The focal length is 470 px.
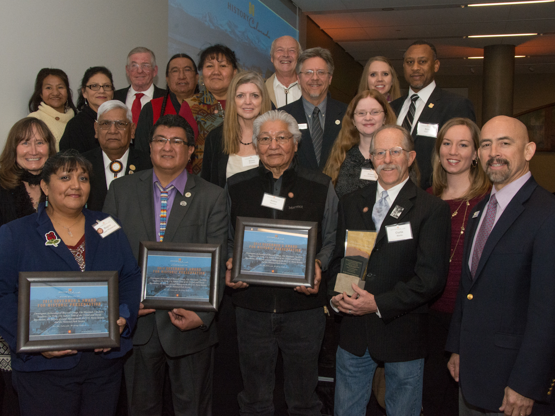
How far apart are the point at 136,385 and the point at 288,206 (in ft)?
4.37

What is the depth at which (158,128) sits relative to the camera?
2798 mm

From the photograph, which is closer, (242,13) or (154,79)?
(154,79)

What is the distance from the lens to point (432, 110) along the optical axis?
3827 mm

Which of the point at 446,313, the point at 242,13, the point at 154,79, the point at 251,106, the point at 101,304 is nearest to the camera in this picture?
the point at 101,304

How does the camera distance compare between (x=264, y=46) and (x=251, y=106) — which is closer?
(x=251, y=106)

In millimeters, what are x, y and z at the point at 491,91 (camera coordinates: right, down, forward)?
(5846, -3193, 12876)

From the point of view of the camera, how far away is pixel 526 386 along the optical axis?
1980 mm

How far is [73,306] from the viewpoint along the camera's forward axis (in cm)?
220

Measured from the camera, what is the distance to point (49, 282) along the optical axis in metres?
2.17

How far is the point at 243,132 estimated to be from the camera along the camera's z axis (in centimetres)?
356

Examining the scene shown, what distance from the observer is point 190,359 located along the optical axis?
8.90 feet

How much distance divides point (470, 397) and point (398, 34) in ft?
36.7

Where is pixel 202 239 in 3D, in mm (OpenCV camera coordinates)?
(-432, 181, 2736)

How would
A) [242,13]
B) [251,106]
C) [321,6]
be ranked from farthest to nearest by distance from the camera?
[321,6] > [242,13] > [251,106]

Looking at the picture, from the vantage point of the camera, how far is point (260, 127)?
292cm

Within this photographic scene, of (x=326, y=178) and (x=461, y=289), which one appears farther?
(x=326, y=178)

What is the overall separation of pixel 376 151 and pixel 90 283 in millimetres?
1662

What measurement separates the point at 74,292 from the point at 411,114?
296cm

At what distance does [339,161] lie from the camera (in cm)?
340

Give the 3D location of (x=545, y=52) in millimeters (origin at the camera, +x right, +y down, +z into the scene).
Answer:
(7627, -4450, 13448)

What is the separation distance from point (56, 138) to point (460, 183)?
3.08 metres

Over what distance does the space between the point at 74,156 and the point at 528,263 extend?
2253 mm
